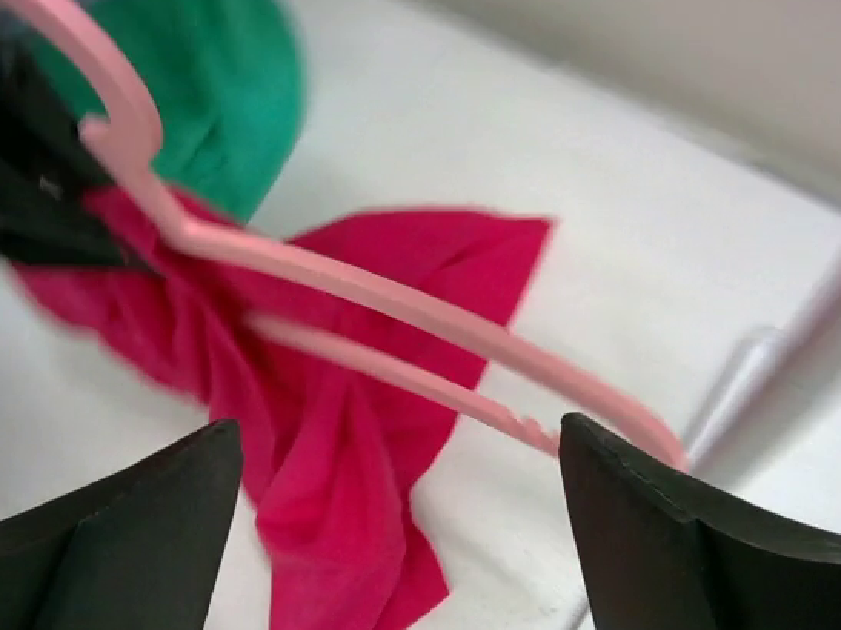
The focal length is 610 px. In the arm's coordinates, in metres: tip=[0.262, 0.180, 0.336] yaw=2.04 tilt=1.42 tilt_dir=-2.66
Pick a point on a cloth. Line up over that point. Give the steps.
Cloth: pixel (342, 444)
Where the gripper would land: (455, 616)
Offset right in the image ≈ -0.074 m
Offset up in the image ≈ 0.107 m
Image right, in the arm's axes = (cos(yaw), sin(yaw)) = (cos(2.04), sin(2.04)) = (-0.452, 0.892)
Image up, in the arm's axes = (-sin(yaw), cos(yaw)) = (-0.892, -0.452)
Move = offset right × image right + offset up × image up = -0.074 × (-0.452, 0.892) + 0.107 × (-0.892, -0.452) = (-0.062, -0.114) m
New position = tip + move = (0.262, 0.180) + (-0.062, -0.114) = (0.200, 0.066) m
Length of the move = √((-0.062)² + (-0.114)²) = 0.130 m
Already lined up (within 0.02 m)? 0.130 ≥ 0.02, so no
